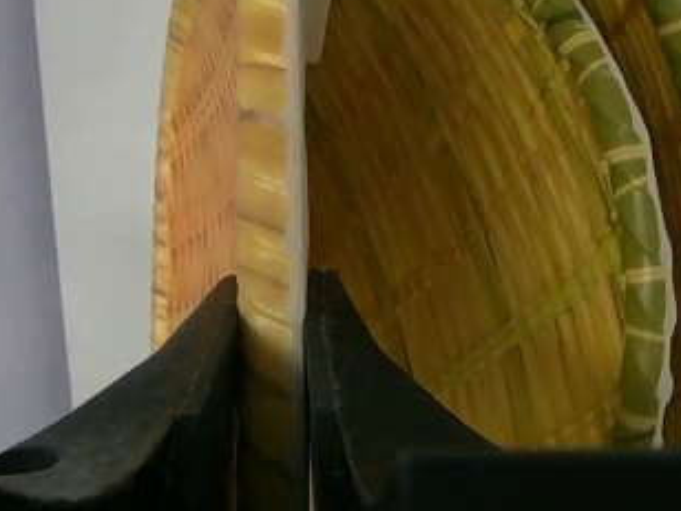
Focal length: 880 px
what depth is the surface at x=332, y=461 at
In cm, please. ~8.0 centimetres
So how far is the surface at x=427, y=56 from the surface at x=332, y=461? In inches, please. ~5.8 inches
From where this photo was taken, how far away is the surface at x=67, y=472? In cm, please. ~7.2 centimetres
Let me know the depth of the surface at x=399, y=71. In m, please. ~0.219 metres
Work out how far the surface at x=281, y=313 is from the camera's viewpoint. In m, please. ~0.117 metres
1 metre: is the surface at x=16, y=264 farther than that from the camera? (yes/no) No
